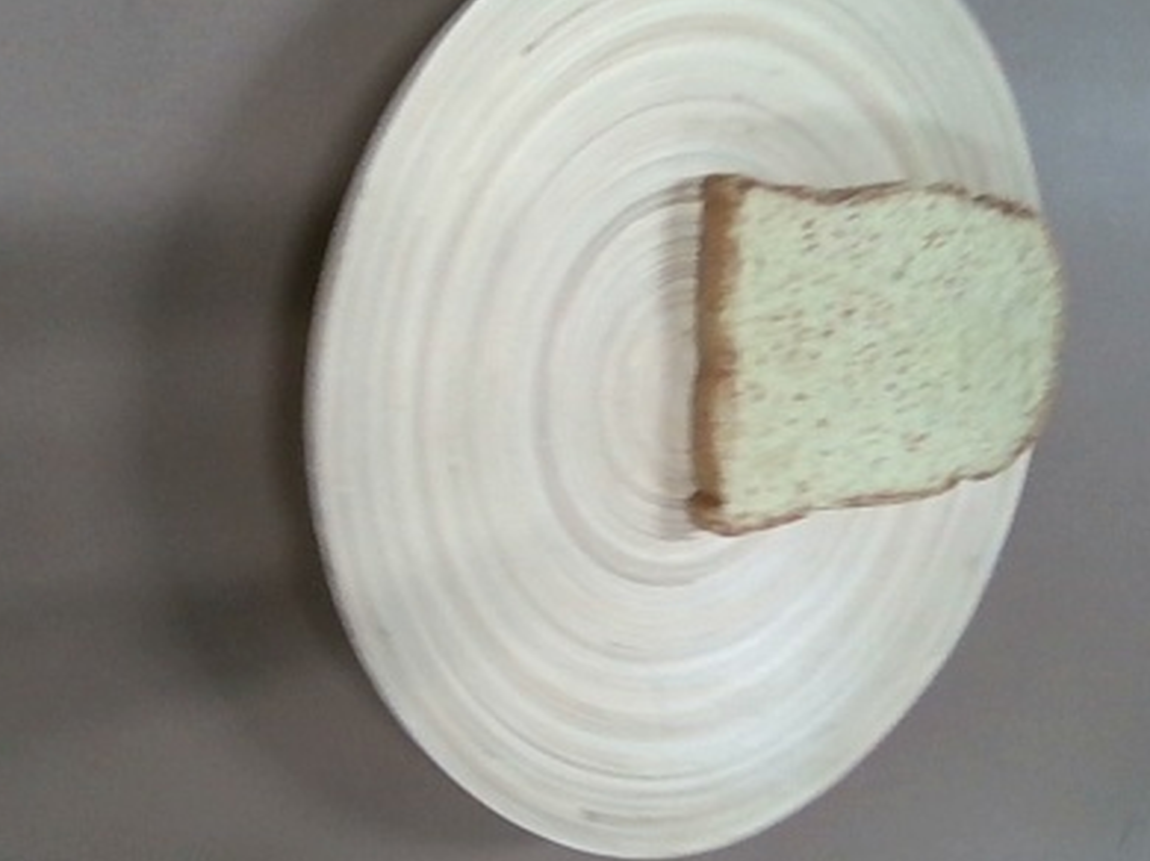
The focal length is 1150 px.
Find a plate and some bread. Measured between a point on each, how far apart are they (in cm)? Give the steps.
Plate: at (644, 685), depth ≈ 39.0 cm
Bread: at (874, 322), depth ≈ 39.1 cm
Offset in the image plane ≈ 14.7 cm
Depth offset = 39.1 − 39.0 = 0.1 cm
Total distance = √(offset in the image plane² + depth offset²) = √(14.7² + 0.1²) = 14.7 cm
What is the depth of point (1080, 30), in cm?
48.1
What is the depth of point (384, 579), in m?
0.31
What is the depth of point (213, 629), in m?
0.32
